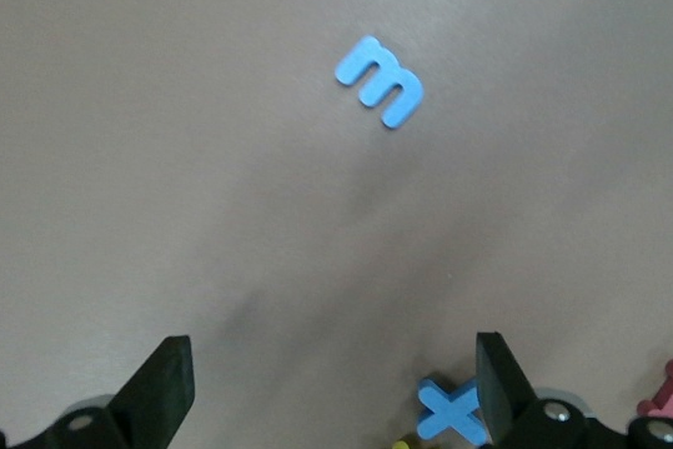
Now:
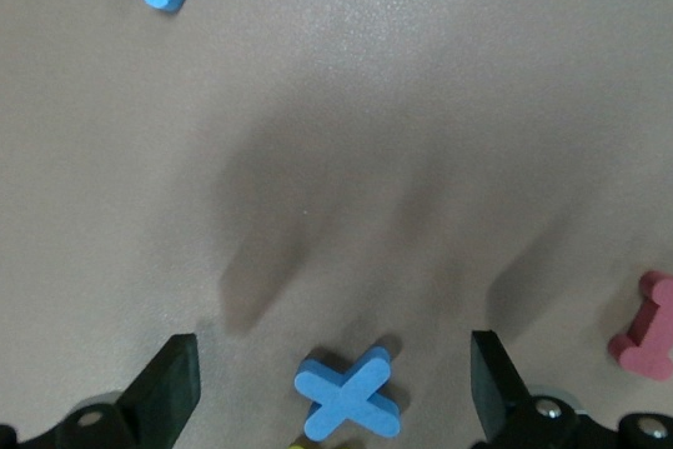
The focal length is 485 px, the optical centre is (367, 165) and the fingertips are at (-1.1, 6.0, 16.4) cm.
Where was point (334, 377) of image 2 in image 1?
[444, 394]
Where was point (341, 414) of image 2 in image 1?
[446, 422]
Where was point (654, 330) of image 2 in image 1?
out of view
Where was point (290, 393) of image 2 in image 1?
[409, 401]
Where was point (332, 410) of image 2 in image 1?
[441, 418]
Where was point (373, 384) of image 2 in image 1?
[474, 404]
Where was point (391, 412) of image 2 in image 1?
[481, 426]
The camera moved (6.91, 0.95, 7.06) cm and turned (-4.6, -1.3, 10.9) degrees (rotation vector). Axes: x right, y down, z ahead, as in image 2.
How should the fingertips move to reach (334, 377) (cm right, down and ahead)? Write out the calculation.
Match in image 1: (444, 394)
Lens distortion: small
Corrected for the turn = (444, 394) rotated by (4.6, 1.3, -10.9) degrees = (490, 330)
Disparity in x = 490 - 334 = 156 px
Pixels from centre = 490 - 367 = 123 px
Depth = (focal length * move right - pixels from centre * move ahead) / disparity = (485 * 6.91 - 123 * 7.06) / 156 = (3351.35 - 868.38) / 156 = 2482.97 / 156 = 15.9 cm
Right of the camera = (x - centre x) * depth / focal length = (334 - 367) * 15.9 / 485 = -1.1 cm
Down from the camera = (y - centre y) * depth / focal length = (377 - 165) * 15.9 / 485 = 7.0 cm
From the fingertips = (right, down, depth) - fingertips = (-1.1, 7.0, 15.9) - (-1.1, 6.0, 16.4) = (0.0, 1.0, -0.5) cm
If I closed now, would that point be between the fingertips? yes
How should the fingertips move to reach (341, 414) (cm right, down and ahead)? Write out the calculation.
Match in image 1: (446, 422)
Lens distortion: small
Corrected for the turn = (446, 422) rotated by (4.6, 1.3, -10.9) degrees = (496, 356)
Disparity in x = 496 - 341 = 155 px
Pixels from centre = 496 - 367 = 129 px
Depth = (focal length * move right - pixels from centre * move ahead) / disparity = (485 * 6.91 - 129 * 7.06) / 155 = (3351.35 - 910.74) / 155 = 2440.61 / 155 = 15.7 cm
Right of the camera = (x - centre x) * depth / focal length = (341 - 367) * 15.7 / 485 = -0.8 cm
Down from the camera = (y - centre y) * depth / focal length = (414 - 165) * 15.7 / 485 = 8.1 cm
From the fingertips = (right, down, depth) - fingertips = (-0.8, 8.1, 15.7) - (-1.1, 6.0, 16.4) = (0.3, 2.1, -0.7) cm
If I closed now, would that point be between the fingertips? no
